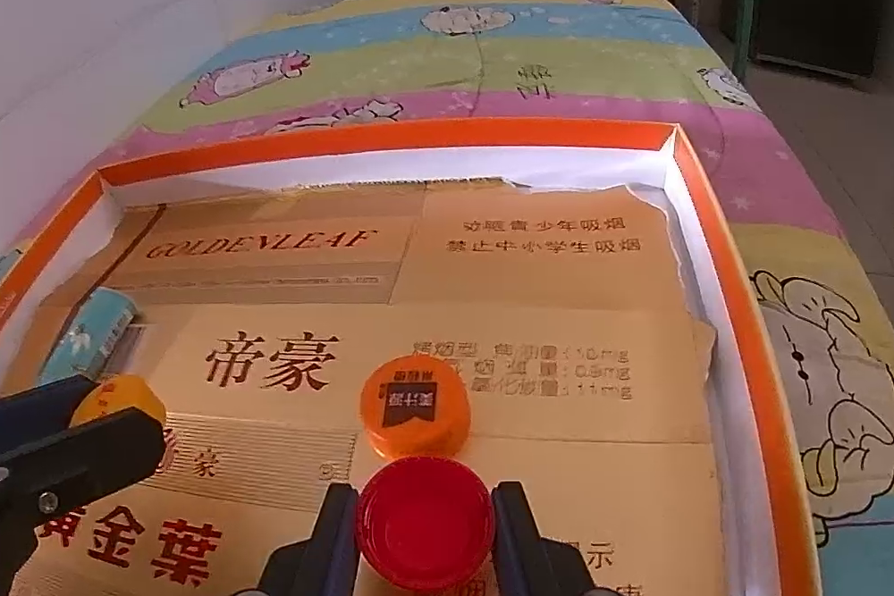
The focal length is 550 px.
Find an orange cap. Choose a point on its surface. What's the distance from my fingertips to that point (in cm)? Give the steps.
Where the fingertips would meet: pixel (432, 509), depth ≈ 12.9 cm
Orange cap: pixel (411, 400), depth ≈ 14.6 cm
Forward = object depth − fingertip depth = 14.6 − 12.9 = 1.7 cm
Right of the fingertips ≈ -0.5 cm
Down from the fingertips ≈ -2.5 cm
Total distance = √(forward² + right² + down²) = √(1.7² + (-0.5)² + (-2.5)²) = 3.1 cm
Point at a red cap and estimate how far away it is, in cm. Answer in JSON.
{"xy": [425, 513], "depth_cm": 11.5}
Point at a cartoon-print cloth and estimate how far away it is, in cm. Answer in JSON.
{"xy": [476, 49], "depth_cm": 36.8}
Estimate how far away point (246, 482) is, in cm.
15.2
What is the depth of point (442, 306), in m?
0.185
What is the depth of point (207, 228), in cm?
24.4
